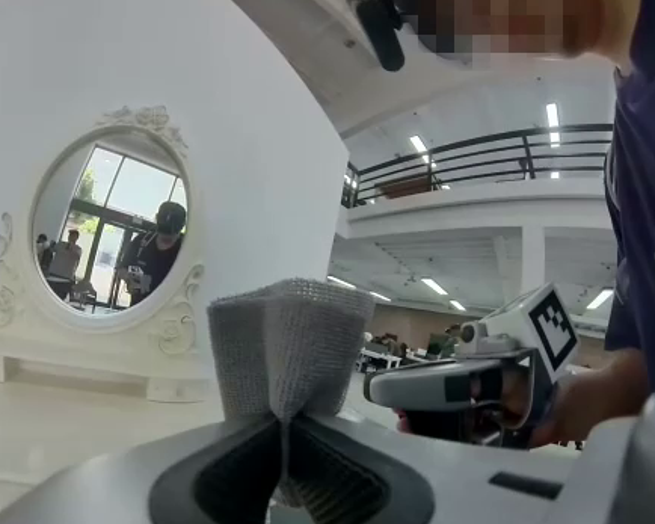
how much deeper in the frame is the spot at pixel <331, 135> than the spot at pixel <420, 390>
Report lengths in cm. Roughly is fine. Reply in plain English. -> Something like 104 cm.
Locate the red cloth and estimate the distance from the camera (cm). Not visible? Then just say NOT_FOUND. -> NOT_FOUND
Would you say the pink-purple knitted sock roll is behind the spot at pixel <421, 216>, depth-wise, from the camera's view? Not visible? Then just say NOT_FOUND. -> NOT_FOUND
